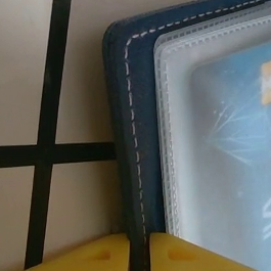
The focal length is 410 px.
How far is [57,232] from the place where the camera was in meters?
0.083

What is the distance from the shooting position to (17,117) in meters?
0.072

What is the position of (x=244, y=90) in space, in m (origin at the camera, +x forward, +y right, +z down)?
(0.096, 0.026, -0.011)

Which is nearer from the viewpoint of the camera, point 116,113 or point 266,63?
point 116,113

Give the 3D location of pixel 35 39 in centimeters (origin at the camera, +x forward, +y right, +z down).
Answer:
(7.1, -1.8, -1.7)

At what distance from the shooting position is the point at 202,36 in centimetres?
8.6

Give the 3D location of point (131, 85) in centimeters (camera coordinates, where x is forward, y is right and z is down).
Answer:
(7.7, -0.1, -1.0)

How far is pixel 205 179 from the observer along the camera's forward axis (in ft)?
0.313

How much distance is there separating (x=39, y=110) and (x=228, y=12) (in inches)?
1.95

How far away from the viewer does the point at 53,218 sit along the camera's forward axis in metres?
0.082

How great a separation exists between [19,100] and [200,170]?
0.145ft

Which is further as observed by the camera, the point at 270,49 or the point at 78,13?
the point at 270,49

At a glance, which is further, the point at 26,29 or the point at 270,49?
the point at 270,49

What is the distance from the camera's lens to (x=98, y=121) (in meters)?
0.084

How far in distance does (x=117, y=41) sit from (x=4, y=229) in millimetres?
40

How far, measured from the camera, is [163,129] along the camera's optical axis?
0.084m

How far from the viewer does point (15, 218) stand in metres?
0.076

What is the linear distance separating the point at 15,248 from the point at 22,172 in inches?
0.57

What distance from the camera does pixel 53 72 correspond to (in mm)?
75
